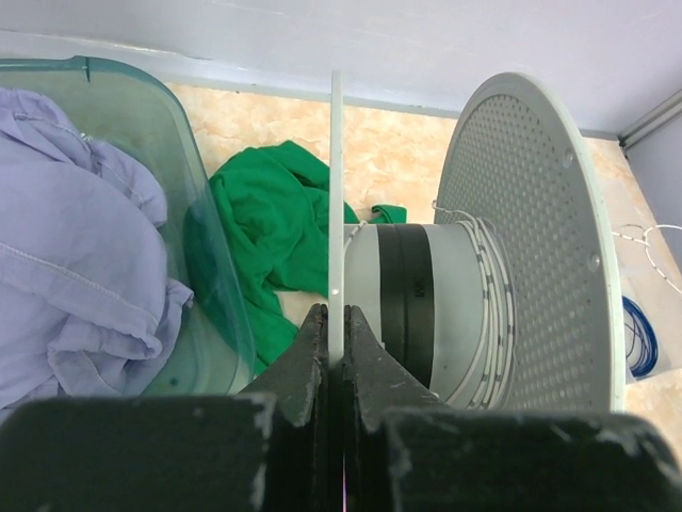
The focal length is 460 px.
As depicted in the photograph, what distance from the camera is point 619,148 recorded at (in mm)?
874

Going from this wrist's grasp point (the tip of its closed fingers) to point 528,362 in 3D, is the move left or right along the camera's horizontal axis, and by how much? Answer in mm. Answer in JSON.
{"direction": "right", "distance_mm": 59}

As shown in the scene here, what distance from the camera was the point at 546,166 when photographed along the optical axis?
0.132 metres

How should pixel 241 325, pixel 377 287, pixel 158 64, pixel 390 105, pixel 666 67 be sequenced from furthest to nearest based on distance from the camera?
pixel 666 67
pixel 390 105
pixel 158 64
pixel 241 325
pixel 377 287

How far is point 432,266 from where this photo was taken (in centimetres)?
16.2

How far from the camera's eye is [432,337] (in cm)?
15.7

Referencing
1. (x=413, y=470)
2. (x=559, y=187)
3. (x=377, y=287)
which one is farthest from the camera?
(x=377, y=287)

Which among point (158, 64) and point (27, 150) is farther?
point (158, 64)

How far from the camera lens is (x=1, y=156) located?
0.357 metres

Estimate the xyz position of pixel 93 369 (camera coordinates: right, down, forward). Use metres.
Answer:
(-0.196, 0.090, 0.359)

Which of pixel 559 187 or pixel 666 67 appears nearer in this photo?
pixel 559 187

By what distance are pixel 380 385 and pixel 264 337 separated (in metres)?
0.369

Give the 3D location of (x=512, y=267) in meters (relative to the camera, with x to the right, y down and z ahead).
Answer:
(0.057, 0.004, 0.153)

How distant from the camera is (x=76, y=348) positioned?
0.348m

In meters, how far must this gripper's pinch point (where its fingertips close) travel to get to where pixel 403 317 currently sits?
0.023

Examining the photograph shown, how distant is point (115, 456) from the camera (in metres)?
0.031

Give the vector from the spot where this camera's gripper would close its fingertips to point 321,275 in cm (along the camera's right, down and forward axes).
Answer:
(-1.9, 0.1, 32.3)

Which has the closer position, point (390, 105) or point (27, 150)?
point (27, 150)

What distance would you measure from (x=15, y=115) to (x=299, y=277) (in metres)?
0.297

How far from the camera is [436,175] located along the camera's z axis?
65.4 cm

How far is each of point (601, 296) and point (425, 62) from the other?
0.615 meters

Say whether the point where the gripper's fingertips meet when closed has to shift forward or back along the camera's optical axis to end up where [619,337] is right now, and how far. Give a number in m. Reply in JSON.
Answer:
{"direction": "back", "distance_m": 0.048}

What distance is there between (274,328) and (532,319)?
332 mm

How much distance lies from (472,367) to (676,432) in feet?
2.138

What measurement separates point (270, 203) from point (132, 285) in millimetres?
149

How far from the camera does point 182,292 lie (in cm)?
41.8

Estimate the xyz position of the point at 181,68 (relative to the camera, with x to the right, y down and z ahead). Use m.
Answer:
(-0.198, -0.232, 0.567)
